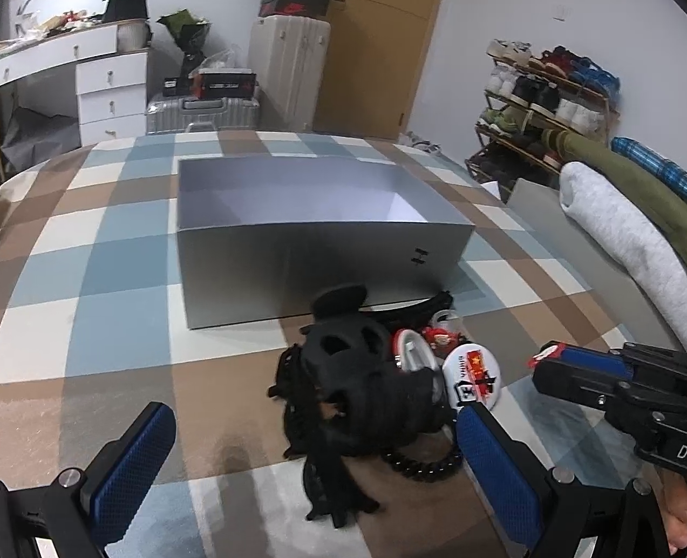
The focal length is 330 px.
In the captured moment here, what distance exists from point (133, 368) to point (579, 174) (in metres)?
0.51

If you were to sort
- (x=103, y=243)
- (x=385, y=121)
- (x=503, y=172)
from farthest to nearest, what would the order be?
1. (x=385, y=121)
2. (x=503, y=172)
3. (x=103, y=243)

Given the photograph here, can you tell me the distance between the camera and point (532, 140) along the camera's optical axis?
126.9 centimetres

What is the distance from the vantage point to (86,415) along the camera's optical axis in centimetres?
11.1

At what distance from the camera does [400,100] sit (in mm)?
2142

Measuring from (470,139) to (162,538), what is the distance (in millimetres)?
2160

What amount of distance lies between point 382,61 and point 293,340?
2.30 metres

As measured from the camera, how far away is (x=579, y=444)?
0.16 metres

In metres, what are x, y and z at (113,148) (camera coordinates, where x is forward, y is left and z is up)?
(0.357, 0.314, 0.194)

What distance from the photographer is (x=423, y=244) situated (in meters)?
0.20

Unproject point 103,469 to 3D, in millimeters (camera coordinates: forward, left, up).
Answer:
(55, 58, -45)

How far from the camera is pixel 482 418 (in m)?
0.09

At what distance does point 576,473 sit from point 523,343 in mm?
110

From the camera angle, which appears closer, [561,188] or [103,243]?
[103,243]

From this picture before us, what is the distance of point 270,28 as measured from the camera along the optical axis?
46.51 inches

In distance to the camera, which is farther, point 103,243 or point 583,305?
point 583,305

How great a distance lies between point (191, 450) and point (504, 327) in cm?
22.9

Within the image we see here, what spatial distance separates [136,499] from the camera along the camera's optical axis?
0.201ft

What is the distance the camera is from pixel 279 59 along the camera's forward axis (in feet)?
4.10

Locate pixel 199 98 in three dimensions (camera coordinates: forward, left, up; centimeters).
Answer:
(108.9, 54.4, 73.3)

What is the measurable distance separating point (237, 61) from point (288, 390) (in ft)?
6.37

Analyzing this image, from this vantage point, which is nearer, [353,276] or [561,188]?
[353,276]

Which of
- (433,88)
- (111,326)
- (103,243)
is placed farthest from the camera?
(433,88)
